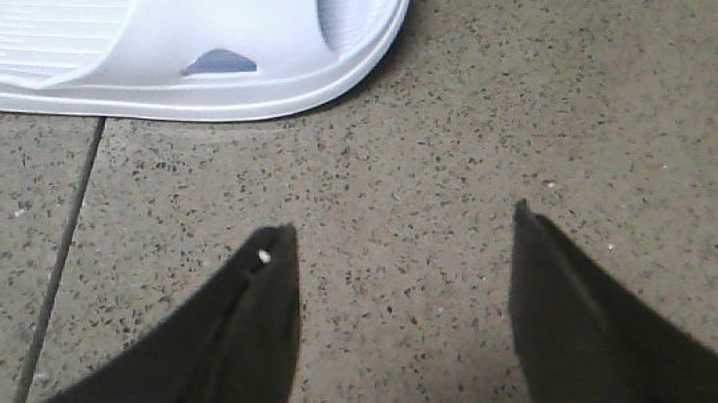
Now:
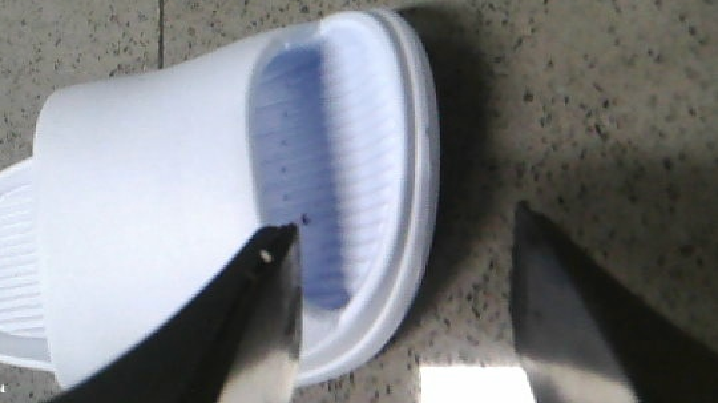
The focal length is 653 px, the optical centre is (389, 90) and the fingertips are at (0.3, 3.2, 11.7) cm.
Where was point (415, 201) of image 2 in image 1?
[384, 37]
